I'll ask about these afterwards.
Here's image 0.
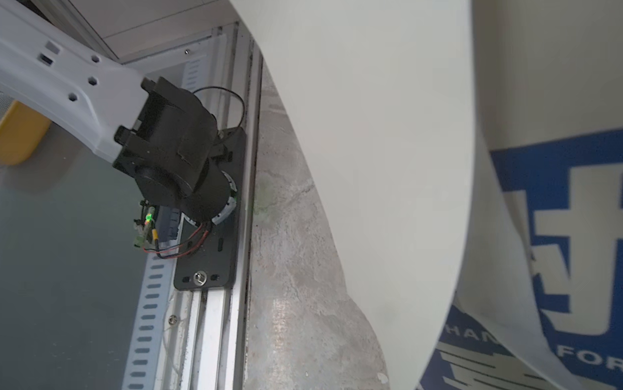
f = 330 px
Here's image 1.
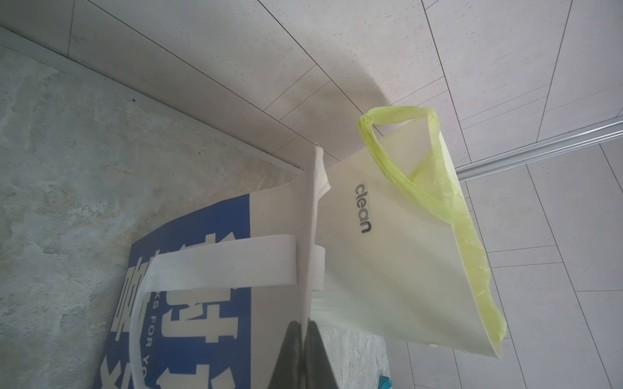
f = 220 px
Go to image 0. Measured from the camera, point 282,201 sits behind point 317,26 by 0.315 m.
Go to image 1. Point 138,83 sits 0.302 m from the camera.
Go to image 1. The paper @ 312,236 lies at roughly 0.102 m from the camera.
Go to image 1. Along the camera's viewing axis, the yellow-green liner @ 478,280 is 0.322 m out.
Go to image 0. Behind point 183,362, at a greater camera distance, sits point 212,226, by 0.056 m.
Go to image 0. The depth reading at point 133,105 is 0.257 m.
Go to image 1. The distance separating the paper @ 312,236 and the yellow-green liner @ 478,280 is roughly 0.341 m.
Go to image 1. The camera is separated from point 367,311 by 0.227 m.
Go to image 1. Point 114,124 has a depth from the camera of 0.261 m.
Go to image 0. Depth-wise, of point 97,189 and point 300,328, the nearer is point 300,328.
